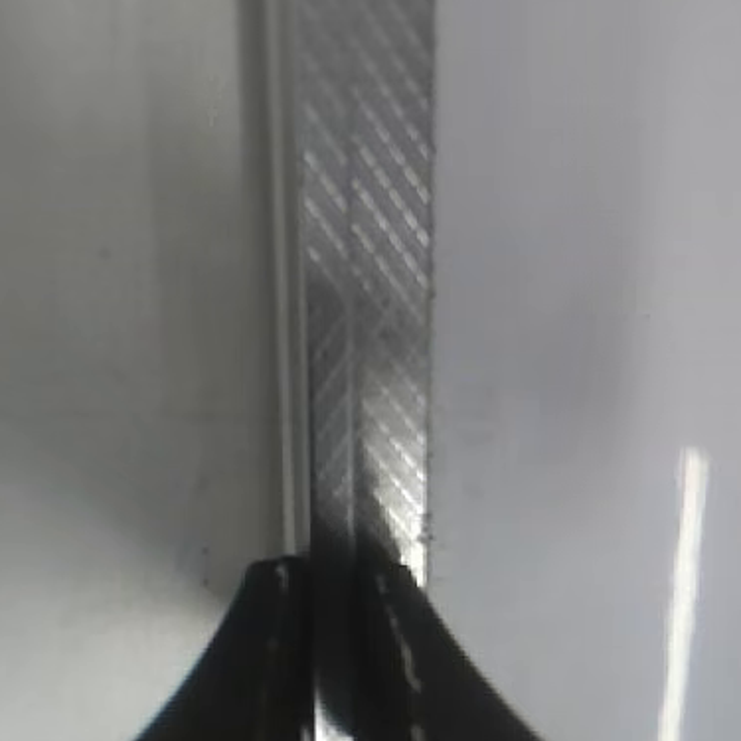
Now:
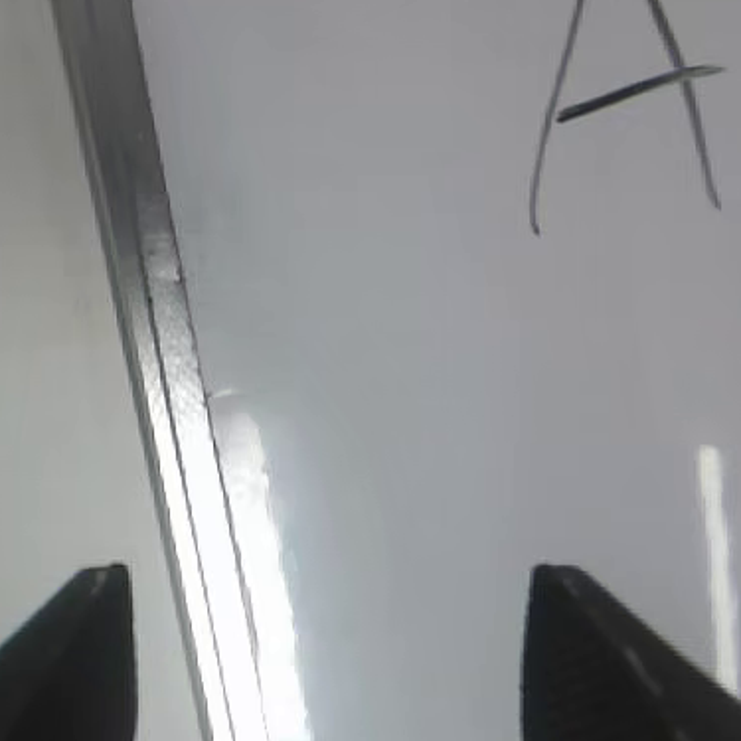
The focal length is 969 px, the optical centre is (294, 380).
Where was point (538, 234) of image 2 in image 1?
out of view
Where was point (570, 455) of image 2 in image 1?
out of view
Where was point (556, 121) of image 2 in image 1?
out of view
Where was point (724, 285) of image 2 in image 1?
out of view
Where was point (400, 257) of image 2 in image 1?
out of view
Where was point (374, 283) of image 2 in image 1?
out of view
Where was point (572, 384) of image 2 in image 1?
out of view
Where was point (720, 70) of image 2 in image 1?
out of view
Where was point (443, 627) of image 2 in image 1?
out of view
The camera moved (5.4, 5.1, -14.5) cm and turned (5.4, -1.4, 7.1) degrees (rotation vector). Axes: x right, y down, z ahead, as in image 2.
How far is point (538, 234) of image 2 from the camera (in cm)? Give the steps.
Same point in image 1: out of view, so can't triangulate
Depth ≈ 28.9 cm
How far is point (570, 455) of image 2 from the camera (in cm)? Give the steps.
Same point in image 1: out of view, so can't triangulate
Depth ≈ 30.5 cm
